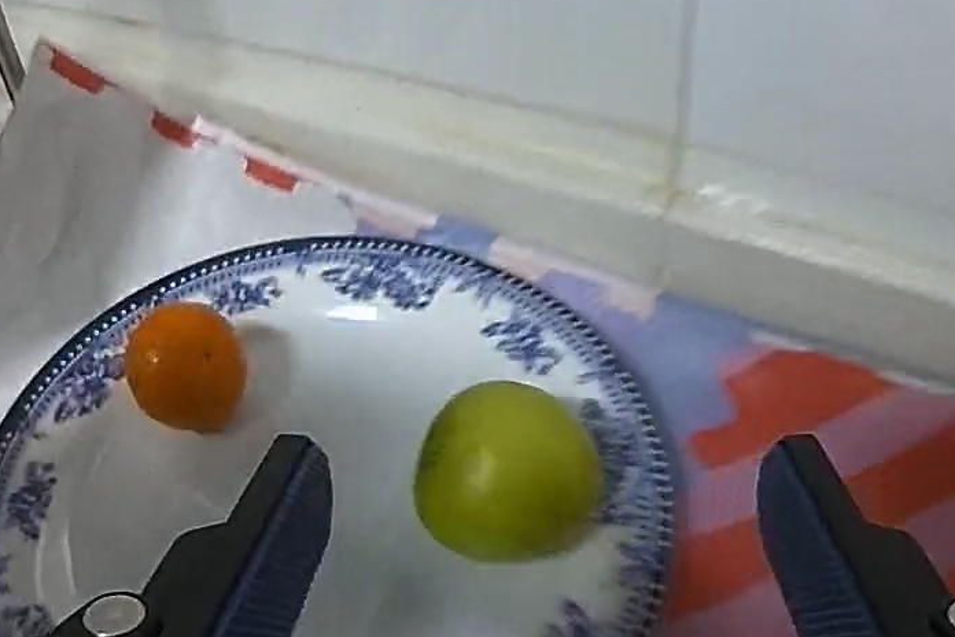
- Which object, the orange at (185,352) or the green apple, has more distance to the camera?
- The orange.
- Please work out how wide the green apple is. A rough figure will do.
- 0.05m.
